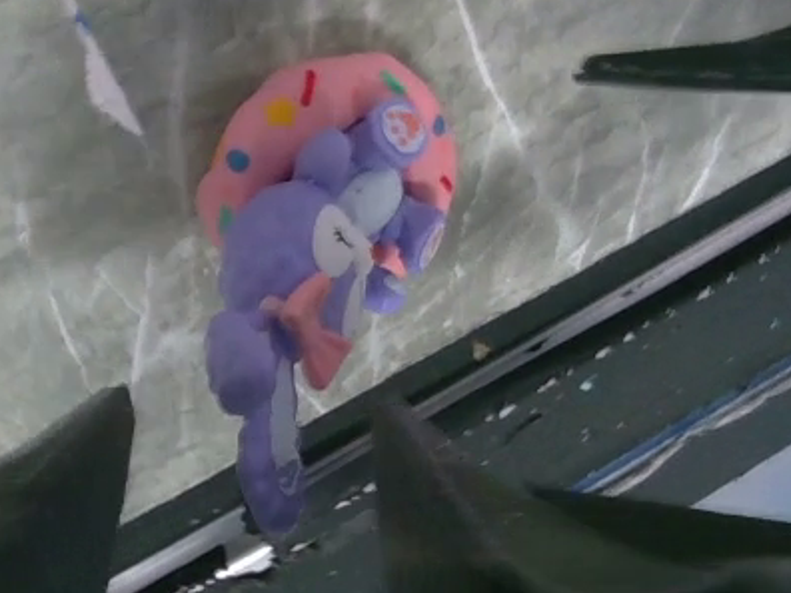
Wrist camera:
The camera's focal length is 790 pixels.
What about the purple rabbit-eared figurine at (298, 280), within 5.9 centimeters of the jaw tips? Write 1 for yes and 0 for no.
1
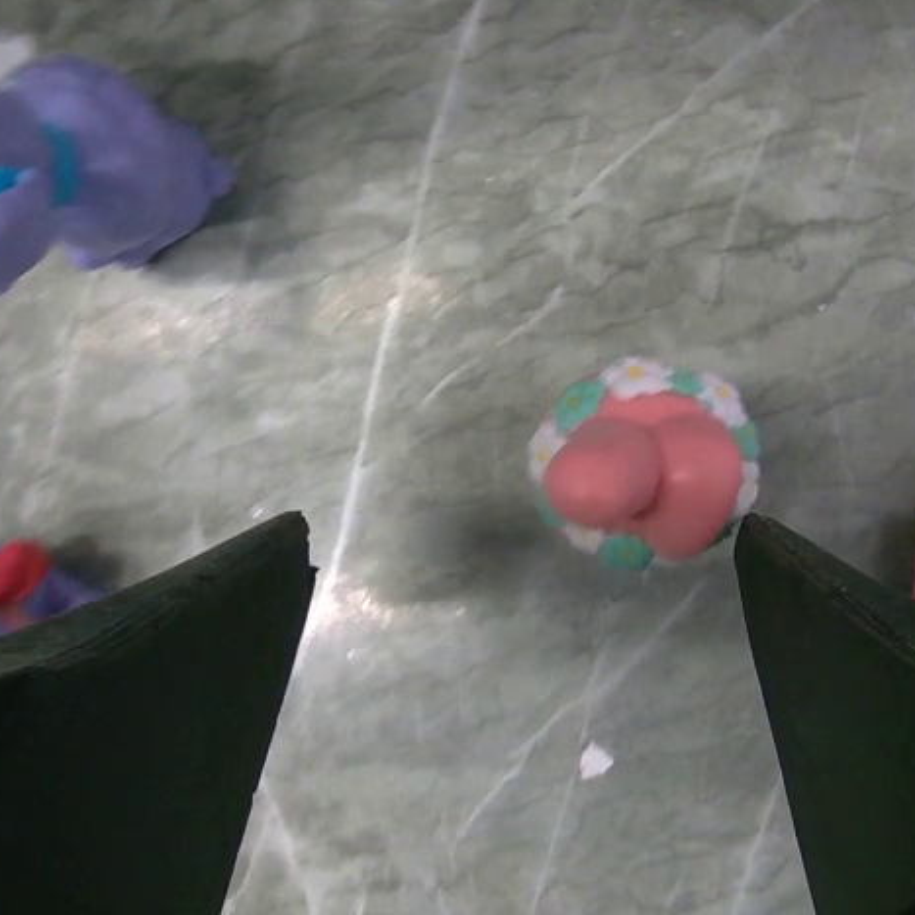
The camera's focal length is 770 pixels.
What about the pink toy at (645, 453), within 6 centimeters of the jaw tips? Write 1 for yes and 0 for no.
1
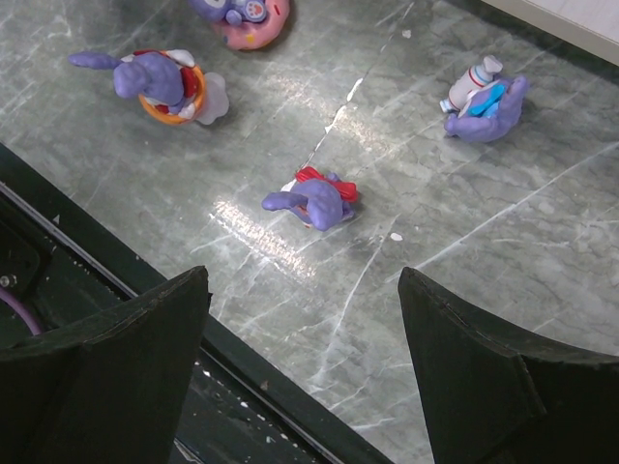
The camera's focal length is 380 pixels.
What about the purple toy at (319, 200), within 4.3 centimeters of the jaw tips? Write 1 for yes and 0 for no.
0
